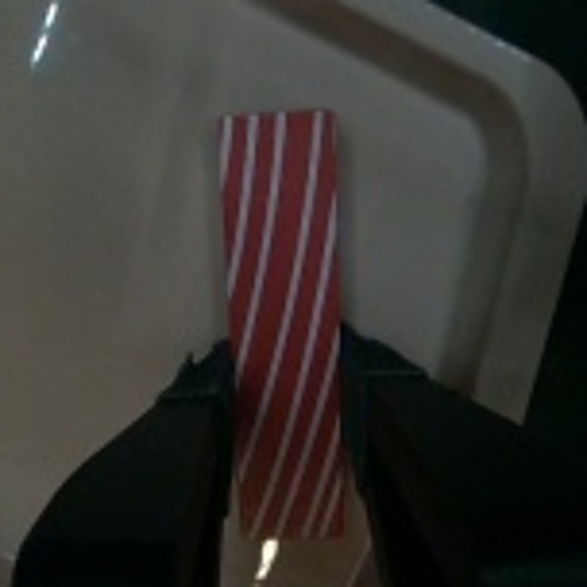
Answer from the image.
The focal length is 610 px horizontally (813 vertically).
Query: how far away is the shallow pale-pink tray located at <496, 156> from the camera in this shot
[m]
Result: 0.15 meters
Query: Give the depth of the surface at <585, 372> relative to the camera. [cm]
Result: 16 centimeters
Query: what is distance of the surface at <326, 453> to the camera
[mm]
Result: 149 millimeters
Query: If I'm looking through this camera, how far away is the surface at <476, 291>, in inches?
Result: 6 inches
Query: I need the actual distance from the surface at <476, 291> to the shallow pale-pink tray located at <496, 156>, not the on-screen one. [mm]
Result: 25 millimeters
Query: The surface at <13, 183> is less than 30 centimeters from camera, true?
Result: yes
